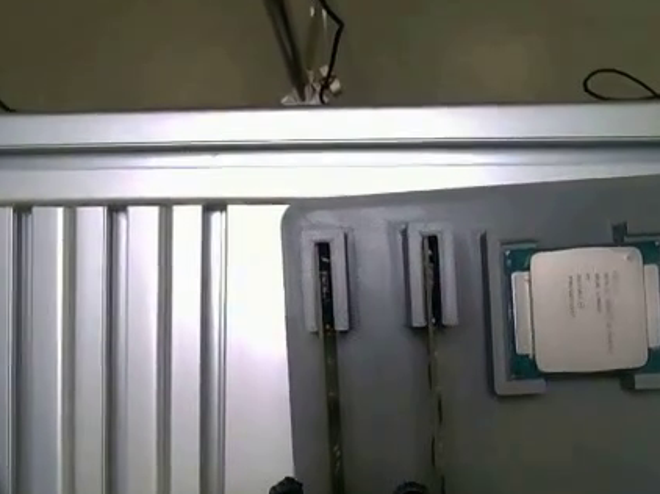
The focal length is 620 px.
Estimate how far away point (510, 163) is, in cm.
23.5
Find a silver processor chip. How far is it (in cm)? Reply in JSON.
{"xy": [587, 291], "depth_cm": 20.7}
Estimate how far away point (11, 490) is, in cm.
24.9
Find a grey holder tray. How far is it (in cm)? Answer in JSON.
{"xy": [601, 468], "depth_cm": 21.9}
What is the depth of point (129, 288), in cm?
24.7
